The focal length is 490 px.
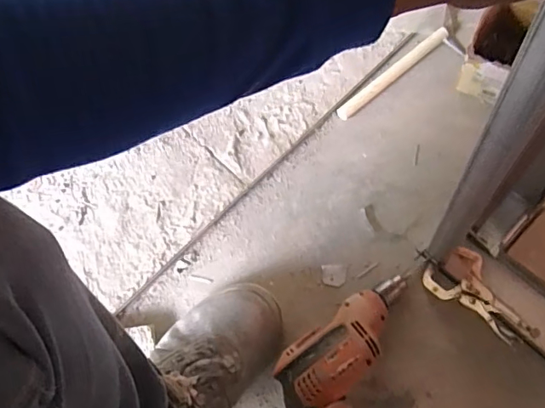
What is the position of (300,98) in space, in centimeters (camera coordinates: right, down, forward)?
(4.5, -17.4, 80.8)

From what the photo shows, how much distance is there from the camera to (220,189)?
744 millimetres

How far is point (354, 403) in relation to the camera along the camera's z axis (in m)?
0.62

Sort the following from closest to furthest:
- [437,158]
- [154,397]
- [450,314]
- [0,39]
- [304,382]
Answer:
[0,39] → [154,397] → [304,382] → [450,314] → [437,158]

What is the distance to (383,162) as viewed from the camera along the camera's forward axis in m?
0.75

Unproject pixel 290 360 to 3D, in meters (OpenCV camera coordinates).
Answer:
(0.022, 0.188, 0.592)

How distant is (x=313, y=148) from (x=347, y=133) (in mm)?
59

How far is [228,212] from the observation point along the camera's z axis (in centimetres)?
74.3

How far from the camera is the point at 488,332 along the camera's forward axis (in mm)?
630

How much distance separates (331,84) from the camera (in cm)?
80.5

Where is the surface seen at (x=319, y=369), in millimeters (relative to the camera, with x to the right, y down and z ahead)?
(56, 195, 580)

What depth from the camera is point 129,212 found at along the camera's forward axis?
0.75 meters

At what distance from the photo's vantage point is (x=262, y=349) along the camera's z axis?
63.2 centimetres

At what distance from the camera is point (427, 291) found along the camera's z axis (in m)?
0.67

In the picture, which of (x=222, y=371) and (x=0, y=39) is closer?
(x=0, y=39)

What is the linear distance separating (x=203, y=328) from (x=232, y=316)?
0.134 feet

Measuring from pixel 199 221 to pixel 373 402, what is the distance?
34.2 cm

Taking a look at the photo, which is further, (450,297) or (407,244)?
(407,244)

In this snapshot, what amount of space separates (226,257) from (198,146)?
184 millimetres

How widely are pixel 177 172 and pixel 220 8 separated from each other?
1.812 ft

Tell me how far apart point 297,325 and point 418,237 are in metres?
0.21

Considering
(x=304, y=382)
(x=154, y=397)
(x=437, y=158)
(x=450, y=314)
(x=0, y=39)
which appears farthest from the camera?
(x=437, y=158)

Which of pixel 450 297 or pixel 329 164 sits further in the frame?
pixel 329 164
